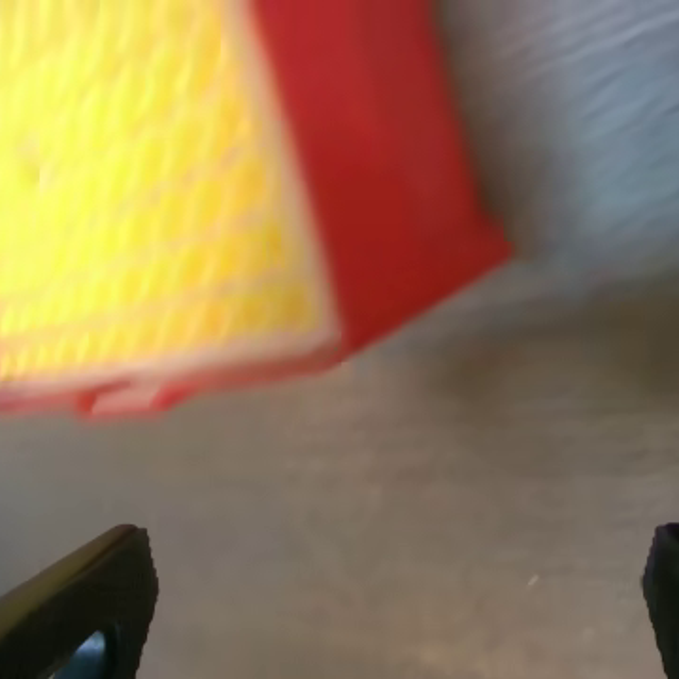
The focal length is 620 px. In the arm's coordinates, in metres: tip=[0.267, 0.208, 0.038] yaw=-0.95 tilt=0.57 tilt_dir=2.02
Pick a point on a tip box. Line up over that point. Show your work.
Tip box: pixel (159, 189)
Where the gripper would land: (527, 405)
Error right in the image ≈ -0.044 m
Error up in the image ≈ 0.051 m
Image right, in the arm's axes = (cos(yaw), sin(yaw)) = (cos(-0.95), sin(-0.95)) = (0.582, -0.813)
Image up, in the arm's axes = (-sin(yaw), cos(yaw)) = (0.813, 0.582)
Move = error right * image right + error up * image up = -0.044 * (0.582, -0.813) + 0.051 * (0.813, 0.582) = (0.016, 0.065) m
Goal = tip + move = (0.267, 0.208) + (0.016, 0.065) = (0.283, 0.273) m
Distance to move = sqrt(0.016^2 + 0.065^2) = 0.067 m
Already lined up (within 0.02 m)? 0.067 >= 0.02, so no
